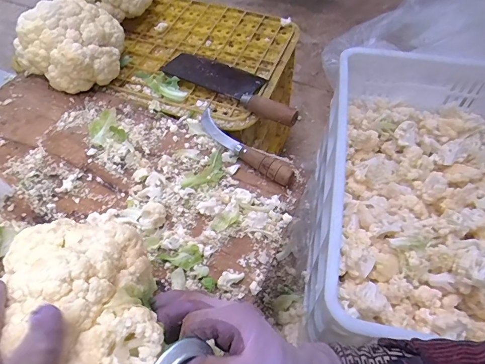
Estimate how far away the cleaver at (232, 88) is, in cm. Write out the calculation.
Edge pixels: (172, 59), (298, 117)
True size parallel to the image plane ≈ 23.9 cm
Size in the image = √((298 − 172)² + (117 − 59)²) = 139 px
Focal length ≈ 350 px
Distance from the camera = focal length × true size / size in the image = 350 × 23.9 / 139 = 60.2 cm
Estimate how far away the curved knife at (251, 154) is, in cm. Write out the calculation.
Edge pixels: (201, 117), (292, 181)
True size parallel to the image plane ≈ 16.8 cm
Size in the image = √((292 − 201)² + (181 − 117)²) = 111 px
Distance from the camera = focal length × true size / size in the image = 350 × 16.8 / 111 = 53.0 cm
